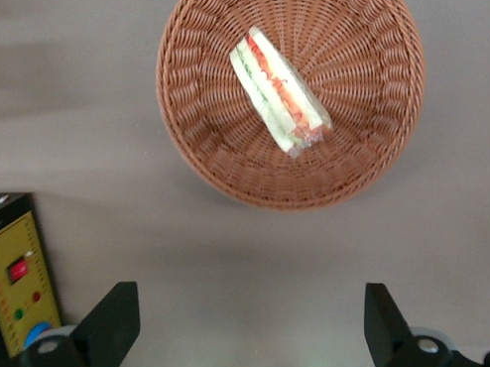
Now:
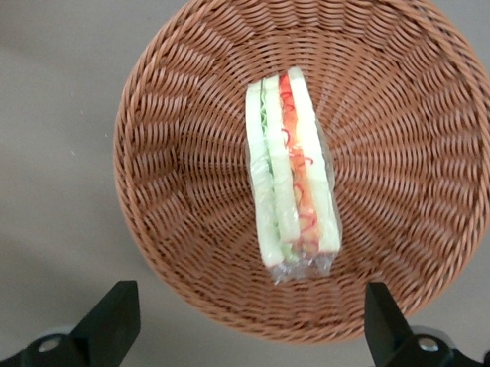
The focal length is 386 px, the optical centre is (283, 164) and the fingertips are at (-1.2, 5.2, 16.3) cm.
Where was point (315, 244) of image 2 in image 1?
[308, 126]
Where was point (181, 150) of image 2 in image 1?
[209, 117]
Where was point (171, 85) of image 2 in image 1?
[183, 78]
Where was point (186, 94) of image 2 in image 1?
[195, 79]
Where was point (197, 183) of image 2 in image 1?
[230, 132]
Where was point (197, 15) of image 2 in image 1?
[176, 26]
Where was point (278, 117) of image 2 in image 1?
[255, 64]
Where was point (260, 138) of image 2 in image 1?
[250, 82]
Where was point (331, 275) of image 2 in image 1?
[345, 151]
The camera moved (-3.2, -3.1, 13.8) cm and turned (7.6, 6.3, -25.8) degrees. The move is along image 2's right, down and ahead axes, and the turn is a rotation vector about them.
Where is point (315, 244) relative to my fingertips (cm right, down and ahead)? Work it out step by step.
Same point in image 1: (308, 126)
Lens distortion: small
Corrected for the turn = (308, 126) rotated by (-7.6, -6.3, 25.8) degrees = (269, 181)
Parallax in y = 181 - 244 = -63 px
Pixels from centre = 181 - 164 = 17 px
Depth = (focal length * move down - pixels from centre * move ahead) / parallax = (386 * (-3.1) - 17 * 13.8) / (-63) = (-1196.6 - 234.6) / (-63) = -1431.2 / (-63) = 22.7 cm
Right of the camera = (x - centre x) * depth / focal length = (315 - 283) * 22.7 / 386 = 1.9 cm
Down from the camera = (y - centre y) * depth / focal length = (244 - 164) * 22.7 / 386 = 4.7 cm
Offset = (right, down, depth) - fingertips = (1.9, 4.7, 22.7) - (-1.2, 5.2, 16.3) = (3.1, -0.5, 6.4) cm
Would closing now pinch that exact spot? no
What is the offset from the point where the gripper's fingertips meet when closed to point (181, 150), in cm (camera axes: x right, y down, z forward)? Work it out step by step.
Same point in image 1: (209, 117)
Lens distortion: small
Corrected for the turn = (209, 117) rotated by (-7.6, -6.3, 25.8) degrees = (184, 129)
Parallax in y = 129 - 150 = -21 px
Pixels from centre = 129 - 164 = -35 px
Depth = (focal length * move down - pixels from centre * move ahead) / parallax = (386 * (-3.1) - (-35) * 13.8) / (-21) = (-1196.6 - (-483)) / (-21) = -713.6 / (-21) = 34.0 cm
Right of the camera = (x - centre x) * depth / focal length = (181 - 283) * 34.0 / 386 = -9.0 cm
Down from the camera = (y - centre y) * depth / focal length = (150 - 164) * 34.0 / 386 = -1.2 cm
Offset = (right, down, depth) - fingertips = (-9.0, -1.2, 34.0) - (-1.2, 5.2, 16.3) = (-7.8, -6.4, 17.7) cm
Would closing now pinch that exact spot? no
